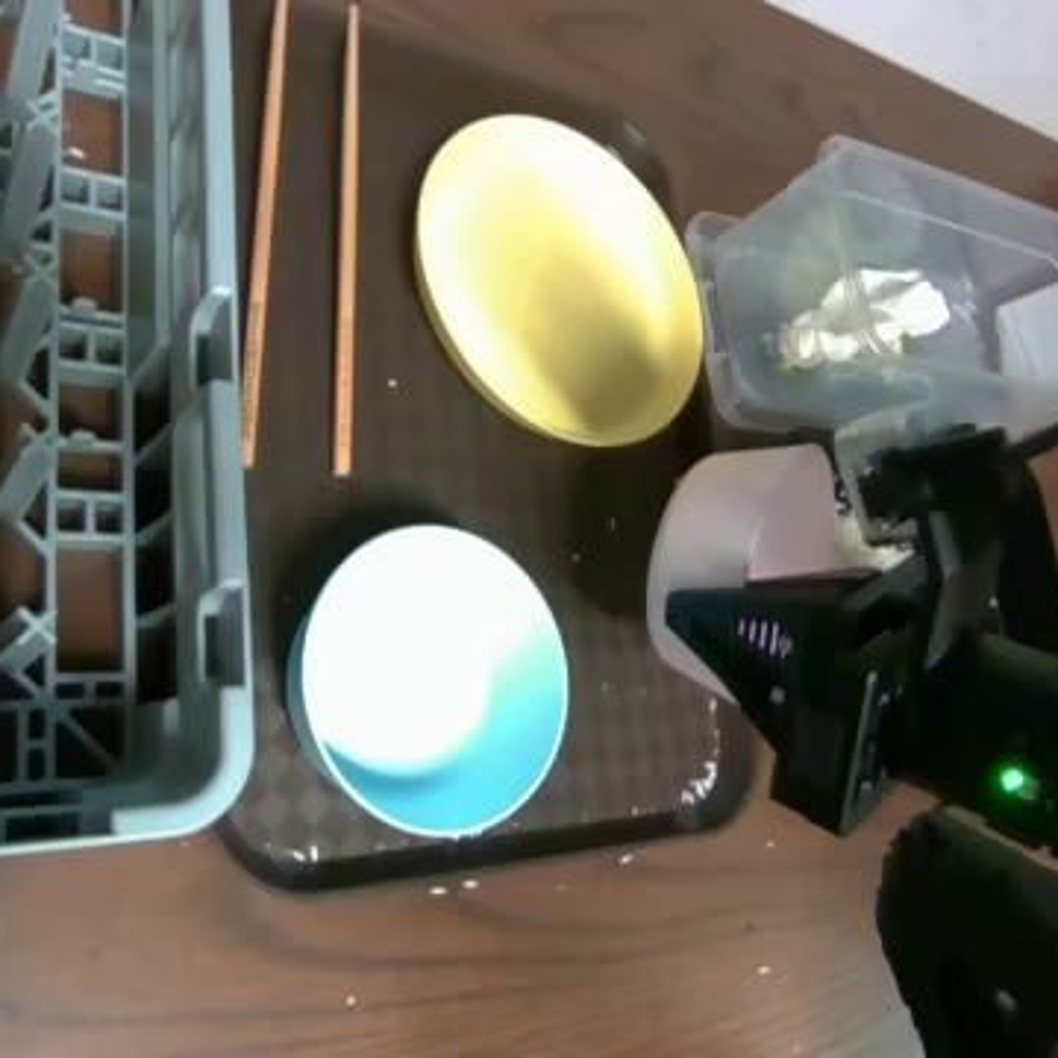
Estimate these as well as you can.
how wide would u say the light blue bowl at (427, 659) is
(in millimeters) 114 mm
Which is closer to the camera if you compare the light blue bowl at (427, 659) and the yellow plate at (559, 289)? the light blue bowl
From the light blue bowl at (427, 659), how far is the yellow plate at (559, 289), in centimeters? 21.9 cm
